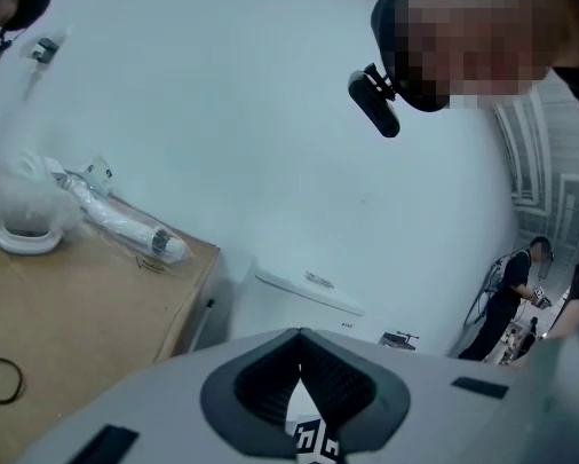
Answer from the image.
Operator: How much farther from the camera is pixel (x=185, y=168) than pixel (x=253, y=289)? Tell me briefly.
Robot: 110 mm.
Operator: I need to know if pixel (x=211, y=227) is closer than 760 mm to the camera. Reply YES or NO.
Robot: YES
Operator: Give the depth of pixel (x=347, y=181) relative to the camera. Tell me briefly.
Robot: That's 612 mm.
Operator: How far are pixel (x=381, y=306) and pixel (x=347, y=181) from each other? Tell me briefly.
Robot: That's roughly 631 mm.
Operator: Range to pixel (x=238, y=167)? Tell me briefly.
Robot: About 516 mm.
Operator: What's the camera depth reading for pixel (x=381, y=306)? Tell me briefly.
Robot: It's about 758 mm away.
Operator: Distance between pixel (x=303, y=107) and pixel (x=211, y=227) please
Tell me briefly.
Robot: 512 mm
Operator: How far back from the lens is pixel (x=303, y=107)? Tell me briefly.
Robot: Around 535 mm.
